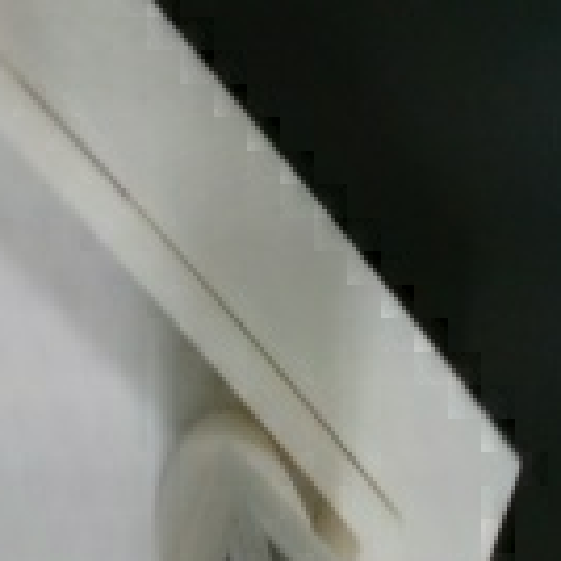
How far is the spot at (320, 286) from me, looking through this camera?
a) 10.1 inches
b) 19.4 inches
c) 5.3 inches
d) 37.2 inches
Answer:
c
distance camera the spot at (261, 81)
a) 6.3 inches
b) 4.2 inches
c) 2.8 inches
d) 1.9 inches
Answer:
a
Find the depth of the spot at (265, 303).
a) 5.2 inches
b) 2.4 inches
Answer:
a
The spot at (399, 550) is less than 13 inches from camera, true?
a) No
b) Yes
Answer:
b
How far is the spot at (94, 558) from me, looking through this camera?
a) 6.1 inches
b) 12.2 inches
c) 8.6 inches
Answer:
a
What's the range from the camera to the spot at (537, 144)?
a) 10.5 inches
b) 6.9 inches
Answer:
b
Checking: how far is the spot at (399, 550) from the spot at (537, 144)?
a) 1.6 inches
b) 2.9 inches
c) 10.0 inches
d) 5.4 inches
Answer:
b
